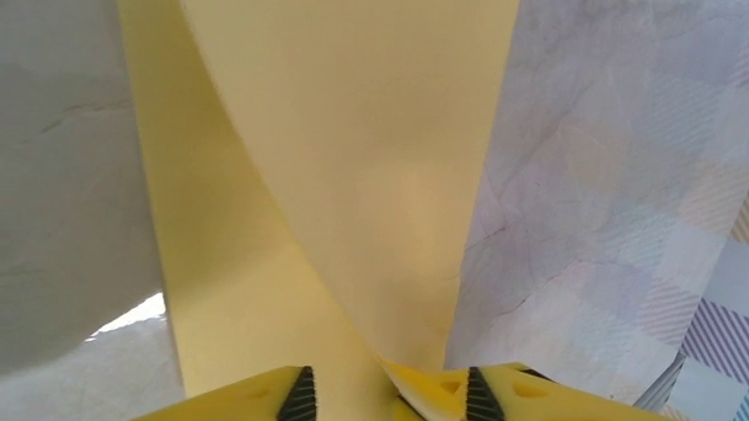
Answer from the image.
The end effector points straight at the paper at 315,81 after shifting 2 centimetres to the left and 5 centimetres up.
